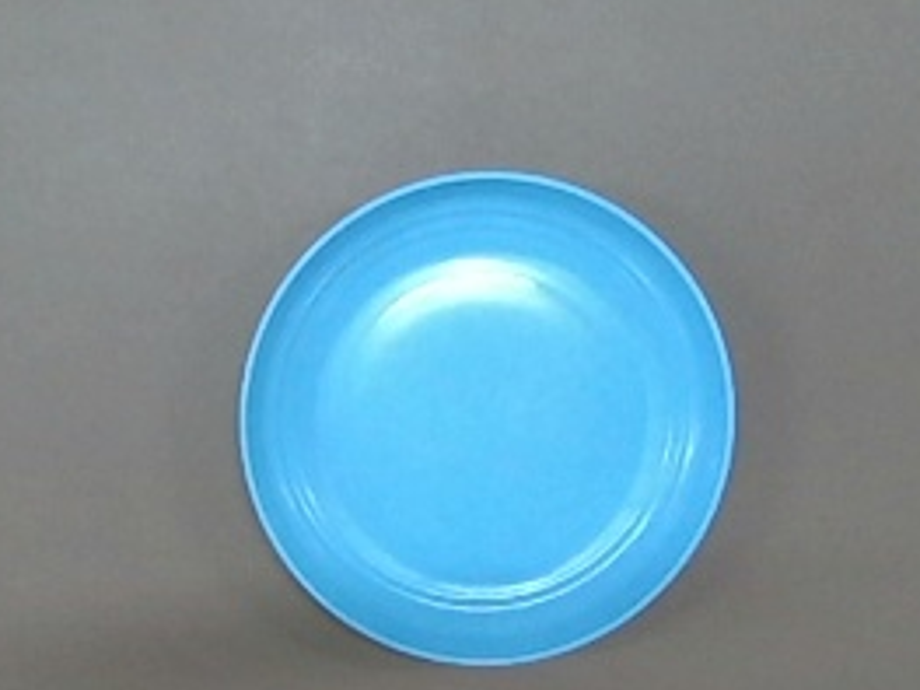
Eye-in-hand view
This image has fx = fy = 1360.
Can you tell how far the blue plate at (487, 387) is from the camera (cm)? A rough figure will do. The depth is 56 centimetres.
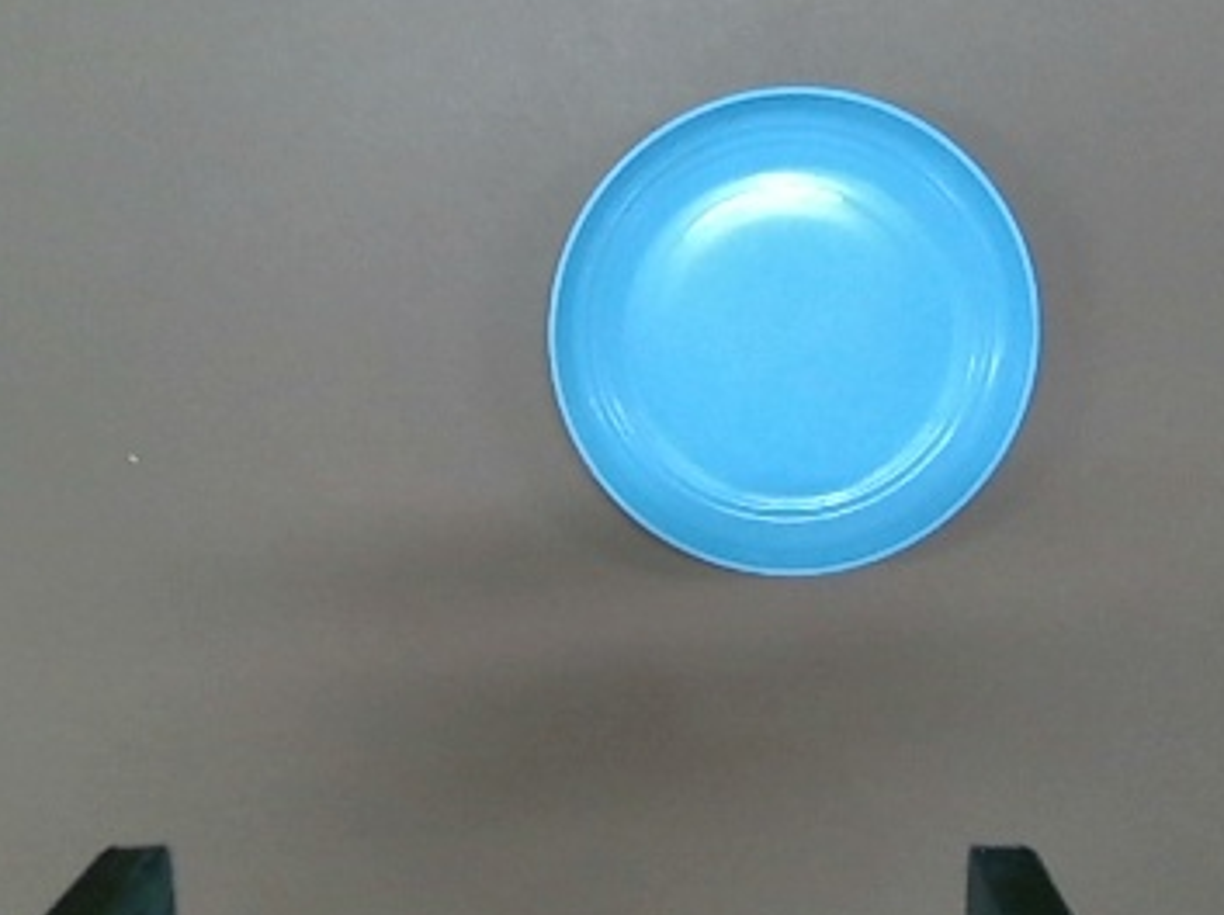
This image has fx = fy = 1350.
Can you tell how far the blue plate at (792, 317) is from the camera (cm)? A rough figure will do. The depth is 56 centimetres.
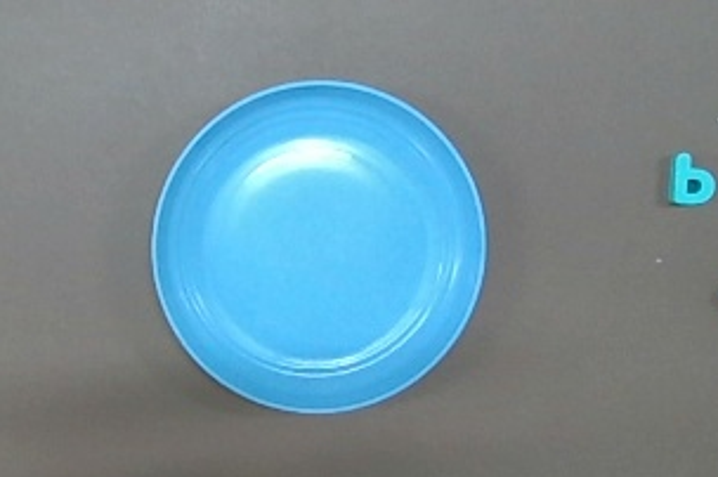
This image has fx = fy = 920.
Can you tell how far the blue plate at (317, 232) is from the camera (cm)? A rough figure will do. The depth is 56 centimetres.
